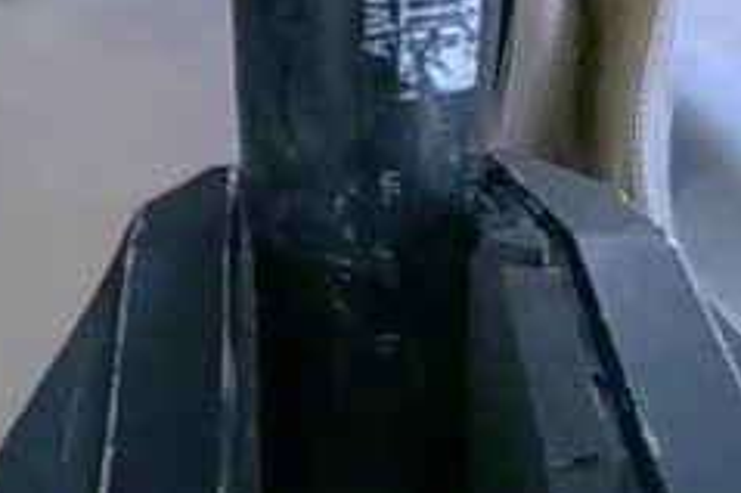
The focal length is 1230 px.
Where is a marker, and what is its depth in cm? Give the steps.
Location: (367, 60)
Opposite edges: (240, 117), (488, 117)
Size in the image = 488 - 240 = 248 px
Actual size ≈ 1.7 cm
Distance from the camera = focal length * actual size / size in the image = 1230 * 1.7 / 248 = 8.4 cm
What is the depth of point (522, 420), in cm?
6.7
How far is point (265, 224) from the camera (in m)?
0.09
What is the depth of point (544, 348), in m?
0.07
